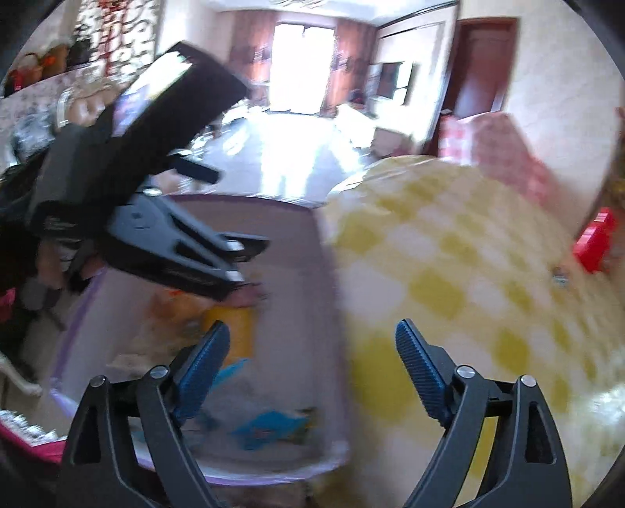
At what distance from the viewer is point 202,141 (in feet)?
7.210

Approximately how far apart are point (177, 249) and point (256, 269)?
258 mm

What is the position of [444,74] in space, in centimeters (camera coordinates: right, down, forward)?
(141.1, -199.7, 171.1)

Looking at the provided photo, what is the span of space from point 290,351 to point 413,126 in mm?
3145

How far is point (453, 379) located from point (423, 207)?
1.185 feet

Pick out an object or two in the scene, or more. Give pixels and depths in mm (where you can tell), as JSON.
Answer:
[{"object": "yellow packet", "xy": [234, 332]}, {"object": "blue packet", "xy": [273, 426], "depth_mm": 186}]

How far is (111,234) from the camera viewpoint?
0.266 feet

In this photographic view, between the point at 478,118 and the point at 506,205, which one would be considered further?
the point at 478,118

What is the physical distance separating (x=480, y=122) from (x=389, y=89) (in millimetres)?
2864

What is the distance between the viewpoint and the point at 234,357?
23.3 cm

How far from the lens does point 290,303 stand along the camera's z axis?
1.118 ft

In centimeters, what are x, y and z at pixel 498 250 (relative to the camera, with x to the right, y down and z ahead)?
(32.0, -1.8, 32.8)

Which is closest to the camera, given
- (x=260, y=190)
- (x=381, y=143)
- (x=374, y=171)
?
(x=374, y=171)

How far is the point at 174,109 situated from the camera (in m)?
0.071

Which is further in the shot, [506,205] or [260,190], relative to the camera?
[260,190]

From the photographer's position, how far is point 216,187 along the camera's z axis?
1.821 metres

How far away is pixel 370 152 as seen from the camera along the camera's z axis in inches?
114.89

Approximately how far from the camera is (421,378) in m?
0.080
